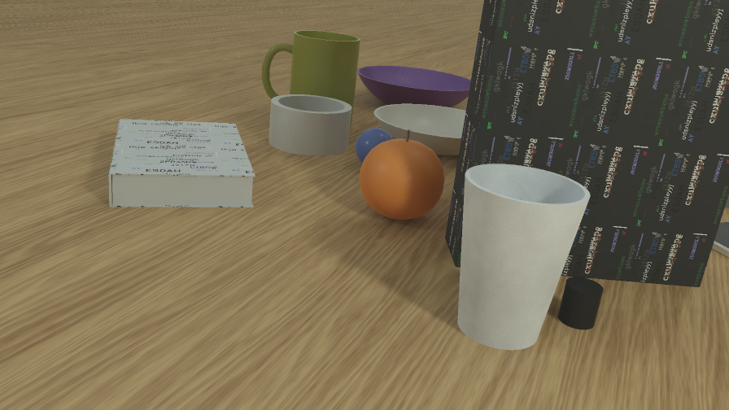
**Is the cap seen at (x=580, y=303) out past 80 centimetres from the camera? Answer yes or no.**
no

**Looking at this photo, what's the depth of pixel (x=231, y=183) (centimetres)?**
58.8 centimetres

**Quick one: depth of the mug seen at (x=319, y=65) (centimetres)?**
83.2 centimetres

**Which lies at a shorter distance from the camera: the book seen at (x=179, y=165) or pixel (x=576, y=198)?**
pixel (x=576, y=198)

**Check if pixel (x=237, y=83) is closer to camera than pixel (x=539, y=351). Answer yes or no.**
no

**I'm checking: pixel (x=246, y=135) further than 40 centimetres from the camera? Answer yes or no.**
yes

